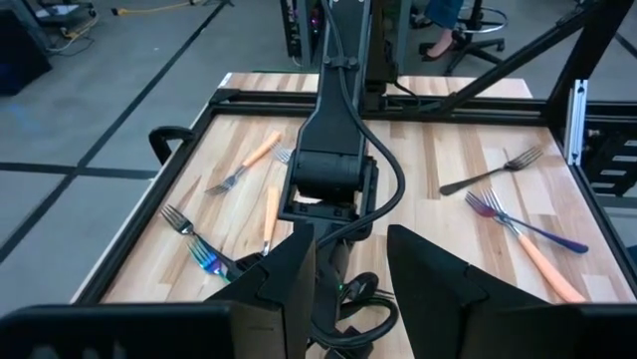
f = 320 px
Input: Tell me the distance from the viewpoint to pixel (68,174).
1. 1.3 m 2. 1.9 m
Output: 2. 1.9 m
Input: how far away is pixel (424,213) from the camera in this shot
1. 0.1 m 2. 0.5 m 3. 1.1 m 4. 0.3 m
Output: 2. 0.5 m
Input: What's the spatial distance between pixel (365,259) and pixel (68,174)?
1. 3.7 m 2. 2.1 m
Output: 2. 2.1 m
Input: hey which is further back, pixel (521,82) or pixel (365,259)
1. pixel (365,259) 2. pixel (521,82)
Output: 2. pixel (521,82)
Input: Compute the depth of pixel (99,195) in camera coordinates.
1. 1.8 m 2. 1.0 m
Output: 1. 1.8 m
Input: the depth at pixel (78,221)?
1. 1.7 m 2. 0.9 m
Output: 1. 1.7 m
